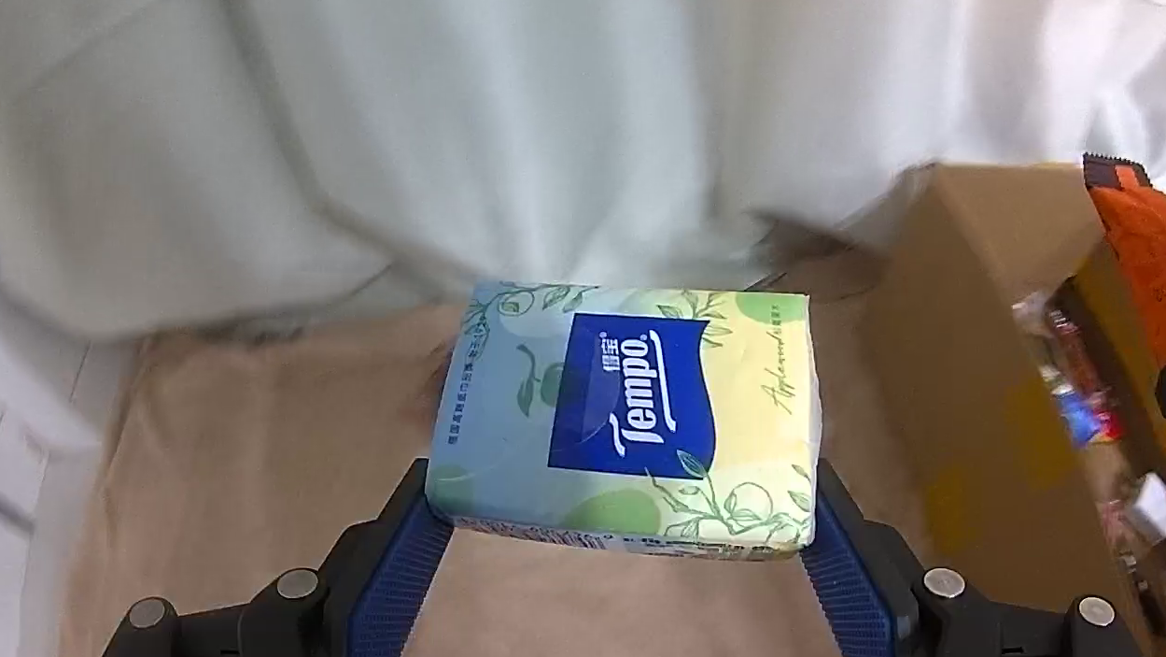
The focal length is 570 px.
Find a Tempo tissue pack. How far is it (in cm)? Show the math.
Pixel: (653, 421)
Edge pixels: (442, 405), (819, 429)
Size in the image = √((819 - 442)² + (429 - 405)²) = 378 px
Real size ≈ 7.1 cm
Depth = focal length × real size / size in the image = 570 × 7.1 / 378 = 10.7 cm
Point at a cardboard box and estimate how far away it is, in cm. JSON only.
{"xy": [995, 404], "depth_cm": 24.7}
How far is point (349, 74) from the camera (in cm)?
25.4
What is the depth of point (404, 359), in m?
0.384
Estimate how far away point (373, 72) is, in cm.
25.9
